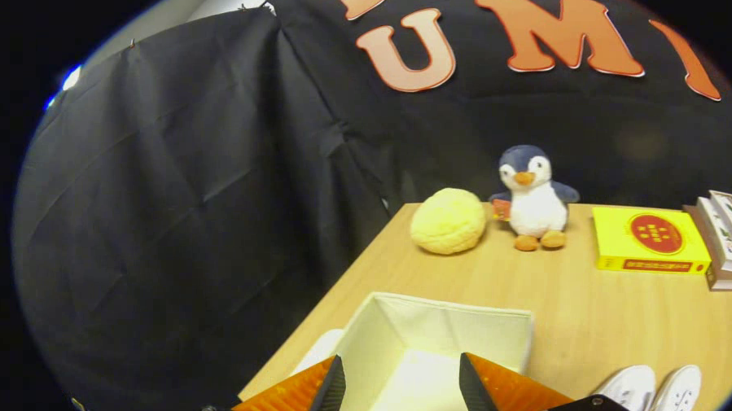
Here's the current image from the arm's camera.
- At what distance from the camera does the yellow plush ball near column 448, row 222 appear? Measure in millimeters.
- About 503 millimeters
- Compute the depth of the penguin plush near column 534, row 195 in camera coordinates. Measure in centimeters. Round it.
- About 44 centimeters
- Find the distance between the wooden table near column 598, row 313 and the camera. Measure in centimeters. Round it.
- About 26 centimeters
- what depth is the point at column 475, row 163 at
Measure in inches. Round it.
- About 31 inches
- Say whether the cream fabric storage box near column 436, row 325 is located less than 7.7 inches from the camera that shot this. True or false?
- False
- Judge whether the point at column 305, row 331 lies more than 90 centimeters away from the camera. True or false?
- False
